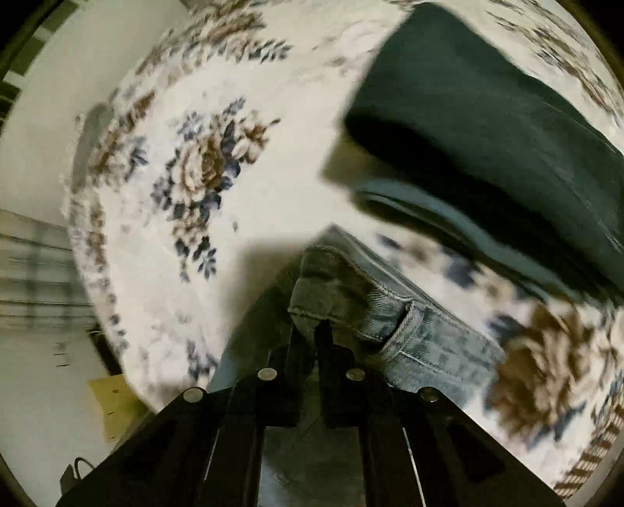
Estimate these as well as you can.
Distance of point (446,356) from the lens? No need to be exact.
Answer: About 135 mm.
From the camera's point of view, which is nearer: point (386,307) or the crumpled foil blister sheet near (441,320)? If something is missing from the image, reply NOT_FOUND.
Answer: NOT_FOUND
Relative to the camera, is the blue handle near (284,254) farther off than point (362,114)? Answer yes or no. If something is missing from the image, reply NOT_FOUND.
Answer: NOT_FOUND
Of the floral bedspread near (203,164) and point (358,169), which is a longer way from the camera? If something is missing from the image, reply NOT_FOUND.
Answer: The floral bedspread near (203,164).
